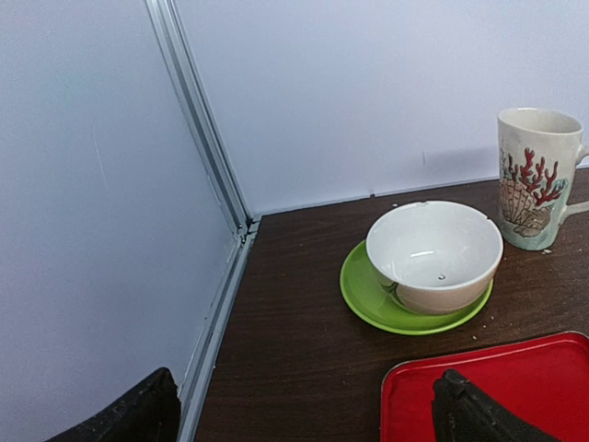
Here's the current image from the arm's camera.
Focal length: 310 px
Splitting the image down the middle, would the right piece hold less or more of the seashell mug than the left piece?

more

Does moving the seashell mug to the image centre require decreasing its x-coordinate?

yes

